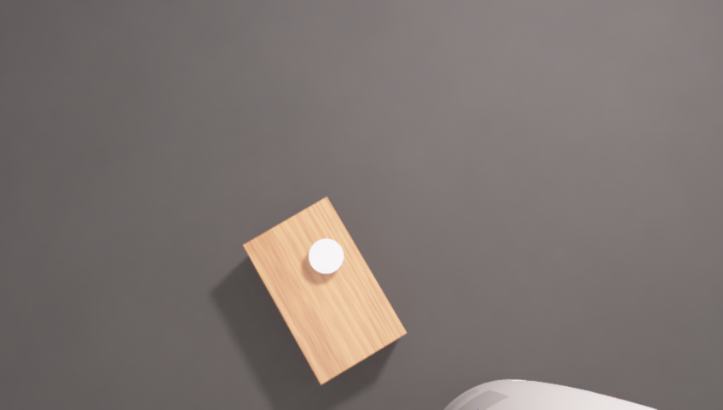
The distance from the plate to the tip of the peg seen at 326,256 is 0.008 meters.
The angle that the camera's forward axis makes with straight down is 9 deg.
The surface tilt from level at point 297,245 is 0 deg.
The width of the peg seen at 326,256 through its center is 0.019 meters.
